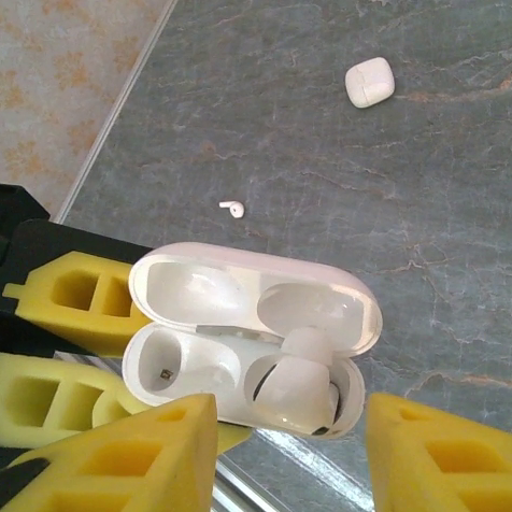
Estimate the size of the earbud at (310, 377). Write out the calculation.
Physical size ~ 2.2 cm
Edges: (282, 426), (331, 342)
Size in pixels = sqrt((331 - 282)**2 + (426 - 342)**2) = 97 px
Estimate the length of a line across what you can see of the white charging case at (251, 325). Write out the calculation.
Physical size ~ 4.2 cm
Edges: (234, 423), (264, 254)
Size in pixels = sqrt((264 - 234)**2 + (423 - 254)**2) = 172 px
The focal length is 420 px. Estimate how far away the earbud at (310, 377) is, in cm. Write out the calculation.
Depth = focal length * physical size / size in pixels = 420 * 2.2 / 97 = 9.5 cm
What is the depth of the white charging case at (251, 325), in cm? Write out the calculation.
Depth = focal length * physical size / size in pixels = 420 * 4.2 / 172 = 10.3 cm
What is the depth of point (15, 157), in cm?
57.1
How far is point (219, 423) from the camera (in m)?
0.10
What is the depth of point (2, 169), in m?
0.56
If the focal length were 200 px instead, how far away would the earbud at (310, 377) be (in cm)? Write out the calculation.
Depth = focal length * physical size / size in pixels = 200 * 2.2 / 97 = 4.5 cm
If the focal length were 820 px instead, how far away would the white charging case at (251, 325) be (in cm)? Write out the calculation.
Depth = focal length * physical size / size in pixels = 820 * 4.2 / 172 = 20.0 cm
